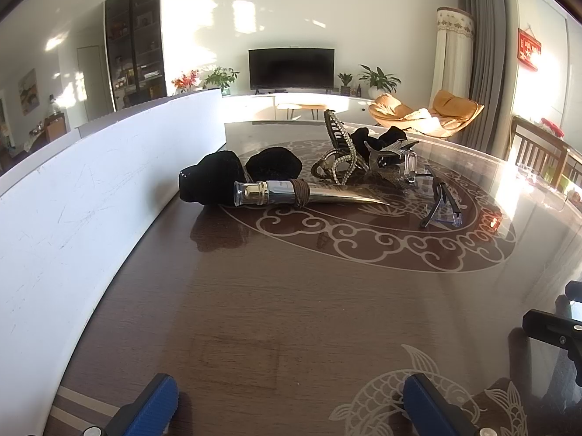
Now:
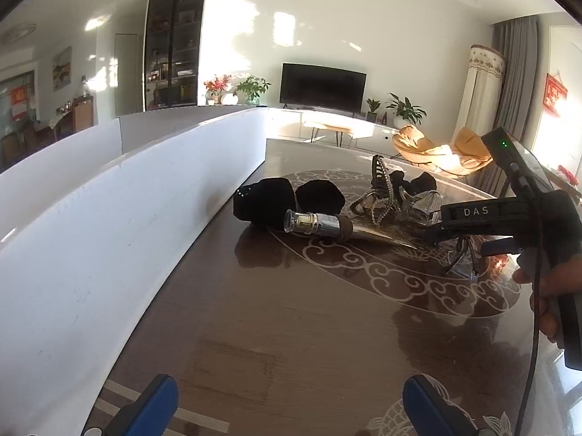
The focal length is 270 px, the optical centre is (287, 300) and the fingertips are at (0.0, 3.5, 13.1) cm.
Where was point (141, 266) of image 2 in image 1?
[81, 266]
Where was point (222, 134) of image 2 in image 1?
[163, 119]
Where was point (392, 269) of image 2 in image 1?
[361, 228]
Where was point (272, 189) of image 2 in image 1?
[217, 163]
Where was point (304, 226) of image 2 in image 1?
[254, 196]
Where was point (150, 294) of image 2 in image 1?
[97, 293]
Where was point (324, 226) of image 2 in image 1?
[277, 193]
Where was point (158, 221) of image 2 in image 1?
[94, 217]
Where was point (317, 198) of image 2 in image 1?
[271, 167]
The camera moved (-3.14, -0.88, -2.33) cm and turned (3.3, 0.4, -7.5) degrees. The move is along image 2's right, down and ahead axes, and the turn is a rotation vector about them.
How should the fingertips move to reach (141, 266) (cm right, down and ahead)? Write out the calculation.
Match in image 1: (81, 266)
Lens distortion: too large to triangulate
Estimated depth ≈ 15.3 cm
Right of the camera ≈ -9.4 cm
Down from the camera ≈ -2.2 cm
From the fingertips = (right, down, depth) − fingertips = (-9.4, -2.2, 15.3) − (0.0, 3.5, 13.1) = (-9.4, -5.7, 2.2) cm
Between the fingers? no
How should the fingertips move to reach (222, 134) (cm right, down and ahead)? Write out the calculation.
Match in image 1: (163, 119)
Lens distortion: too large to triangulate
Estimated depth ≈ 22.3 cm
Right of the camera ≈ -6.4 cm
Down from the camera ≈ -16.3 cm
From the fingertips = (right, down, depth) − fingertips = (-6.4, -16.3, 22.3) − (0.0, 3.5, 13.1) = (-6.4, -19.8, 9.2) cm
Between the fingers? no
